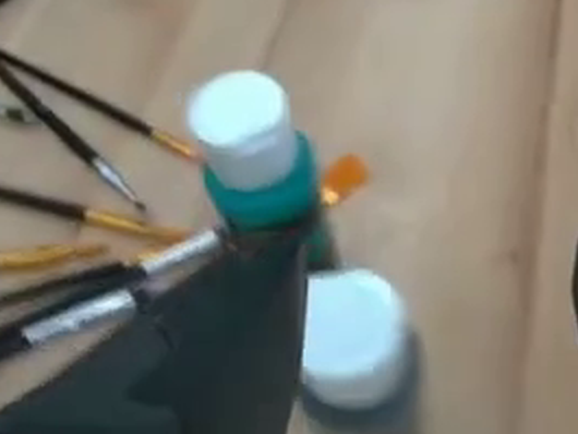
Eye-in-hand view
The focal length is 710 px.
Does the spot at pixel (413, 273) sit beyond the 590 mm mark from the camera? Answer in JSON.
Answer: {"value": false}
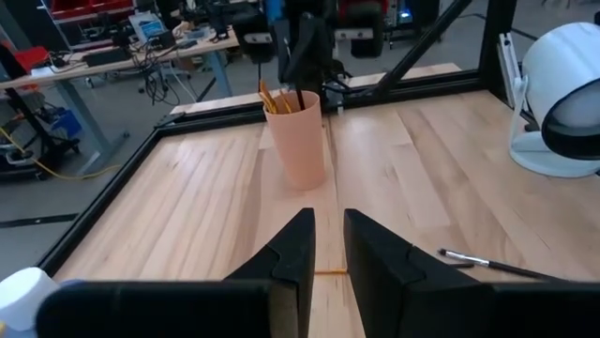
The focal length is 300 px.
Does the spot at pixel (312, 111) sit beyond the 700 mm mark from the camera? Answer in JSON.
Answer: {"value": false}
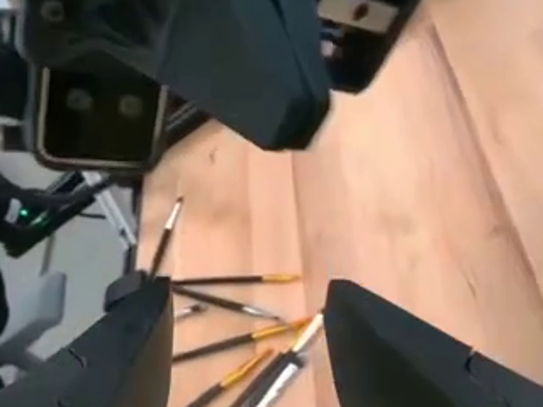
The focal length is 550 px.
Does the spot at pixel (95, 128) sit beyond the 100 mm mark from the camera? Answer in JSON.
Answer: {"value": true}
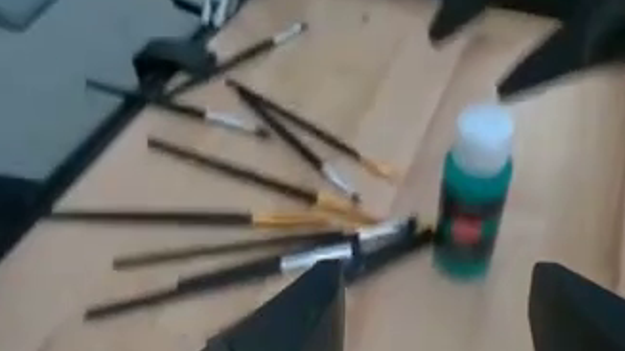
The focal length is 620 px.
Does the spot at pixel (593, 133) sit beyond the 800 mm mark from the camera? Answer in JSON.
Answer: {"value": false}
